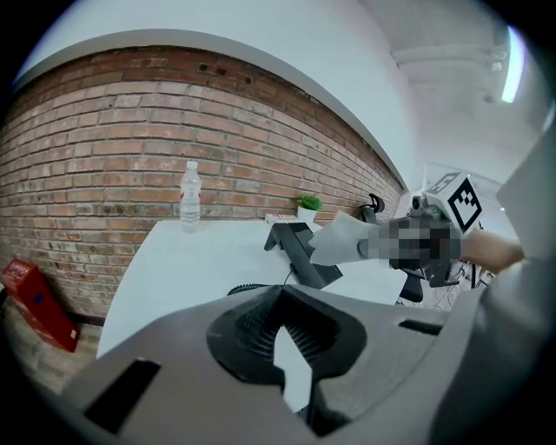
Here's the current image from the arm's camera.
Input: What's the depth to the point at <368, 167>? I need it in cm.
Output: 103.7cm
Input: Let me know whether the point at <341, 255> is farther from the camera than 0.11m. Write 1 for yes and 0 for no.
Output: 1
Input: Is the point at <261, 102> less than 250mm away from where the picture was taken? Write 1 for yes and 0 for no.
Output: 0
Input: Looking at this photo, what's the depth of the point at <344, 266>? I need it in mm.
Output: 387mm
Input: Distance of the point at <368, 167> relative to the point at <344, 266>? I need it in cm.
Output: 111.5cm
